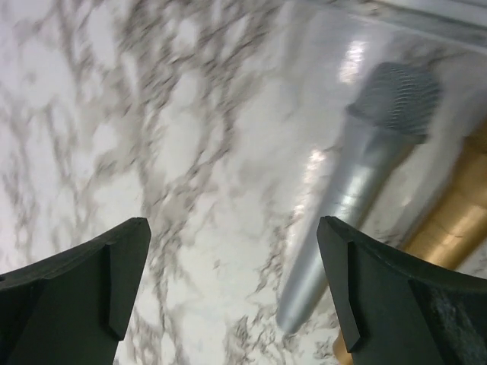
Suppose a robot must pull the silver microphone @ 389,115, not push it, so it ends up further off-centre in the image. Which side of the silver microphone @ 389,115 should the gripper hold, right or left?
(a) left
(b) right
b
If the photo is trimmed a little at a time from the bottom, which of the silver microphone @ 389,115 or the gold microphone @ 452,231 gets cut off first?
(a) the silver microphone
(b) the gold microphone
b
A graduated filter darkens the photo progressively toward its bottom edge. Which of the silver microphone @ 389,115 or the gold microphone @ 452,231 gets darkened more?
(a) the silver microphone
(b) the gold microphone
b
